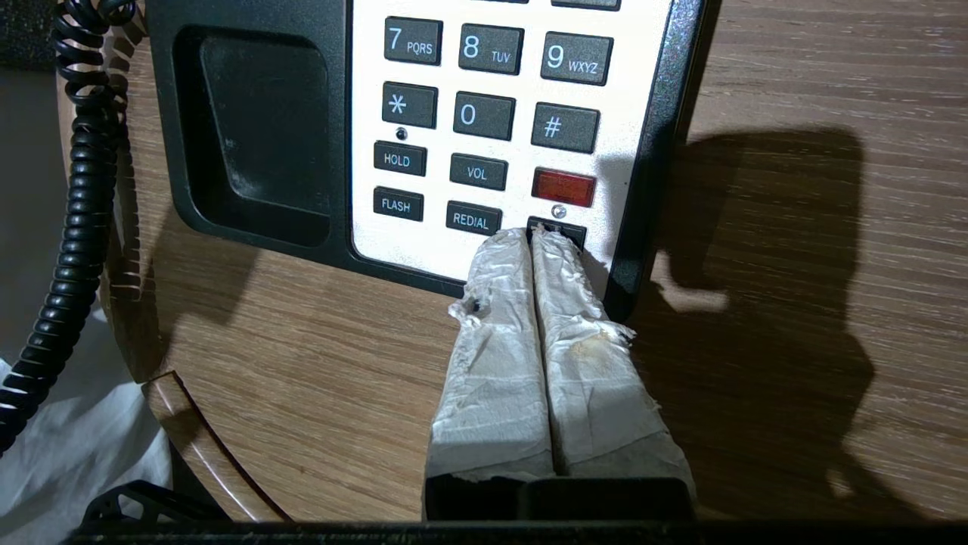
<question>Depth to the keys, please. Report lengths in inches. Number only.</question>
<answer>4</answer>
